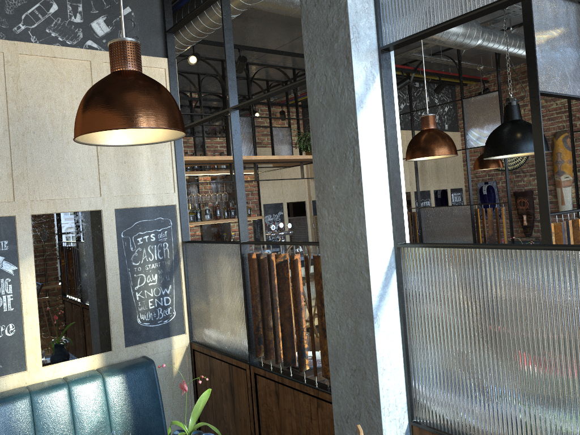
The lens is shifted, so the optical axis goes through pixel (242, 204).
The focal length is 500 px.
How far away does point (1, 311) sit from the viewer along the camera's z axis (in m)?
2.42

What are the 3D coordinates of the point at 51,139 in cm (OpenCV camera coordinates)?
(-99, -34, 259)

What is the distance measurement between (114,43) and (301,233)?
265 inches

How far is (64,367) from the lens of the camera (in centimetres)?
256

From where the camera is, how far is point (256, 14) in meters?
4.48

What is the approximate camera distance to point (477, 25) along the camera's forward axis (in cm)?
447

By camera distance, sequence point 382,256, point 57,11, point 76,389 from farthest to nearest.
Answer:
1. point 57,11
2. point 76,389
3. point 382,256

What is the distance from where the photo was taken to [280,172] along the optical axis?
7.96 metres

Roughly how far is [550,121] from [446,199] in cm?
171

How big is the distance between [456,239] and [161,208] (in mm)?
4457

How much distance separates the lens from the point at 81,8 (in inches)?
108

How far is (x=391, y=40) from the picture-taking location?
166 centimetres

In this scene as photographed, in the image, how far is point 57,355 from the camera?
100 inches

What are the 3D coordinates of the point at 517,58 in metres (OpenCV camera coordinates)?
(3.71, -1.98, 6.73)

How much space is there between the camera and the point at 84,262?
2.65 m

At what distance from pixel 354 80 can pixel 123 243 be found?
1667mm

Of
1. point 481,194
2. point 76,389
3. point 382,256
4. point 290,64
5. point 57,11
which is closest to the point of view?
point 382,256

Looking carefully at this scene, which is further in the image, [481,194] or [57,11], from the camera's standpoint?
[481,194]

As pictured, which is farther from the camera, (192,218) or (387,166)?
(192,218)

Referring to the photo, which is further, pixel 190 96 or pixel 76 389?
pixel 190 96

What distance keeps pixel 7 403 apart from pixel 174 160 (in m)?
1.52

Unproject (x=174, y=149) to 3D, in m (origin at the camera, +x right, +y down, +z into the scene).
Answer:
(-0.41, -0.33, 2.98)

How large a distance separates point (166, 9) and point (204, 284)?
1643 mm
